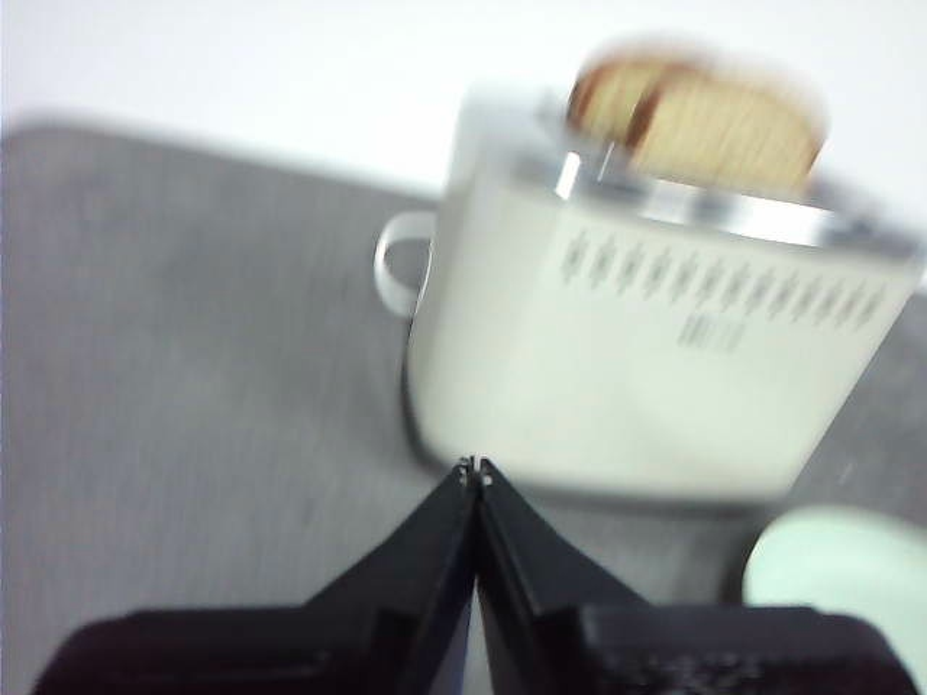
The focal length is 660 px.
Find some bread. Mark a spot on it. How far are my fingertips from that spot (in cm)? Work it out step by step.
Where the fingertips would meet: pixel (473, 481), depth ≈ 13.3 cm
Bread: pixel (729, 133), depth ≈ 32.0 cm
Ahead = object depth - fingertip depth = 32.0 - 13.3 = 18.7 cm
Right of the fingertips ≈ 12.4 cm
Down from the fingertips ≈ -13.1 cm
Straight-line distance = √(ahead² + right² + down²) = √(18.7² + 12.4² + (-13.1)²) = 26.0 cm
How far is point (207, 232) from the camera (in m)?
0.572
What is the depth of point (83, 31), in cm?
66.2
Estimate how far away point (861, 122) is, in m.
0.818
